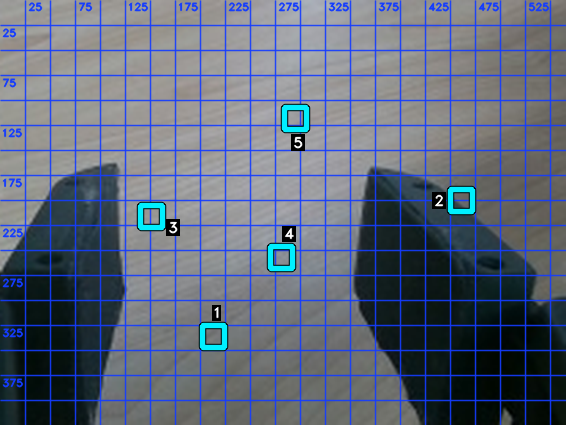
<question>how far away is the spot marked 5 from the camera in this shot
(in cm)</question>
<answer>24.7cm</answer>
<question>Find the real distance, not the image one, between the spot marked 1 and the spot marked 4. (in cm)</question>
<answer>3.8cm</answer>
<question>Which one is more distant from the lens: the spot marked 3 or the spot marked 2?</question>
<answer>the spot marked 2</answer>
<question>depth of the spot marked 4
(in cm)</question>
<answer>21.0cm</answer>
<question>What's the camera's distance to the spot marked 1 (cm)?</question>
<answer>18.8cm</answer>
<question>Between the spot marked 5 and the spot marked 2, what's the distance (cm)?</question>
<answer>7.2cm</answer>
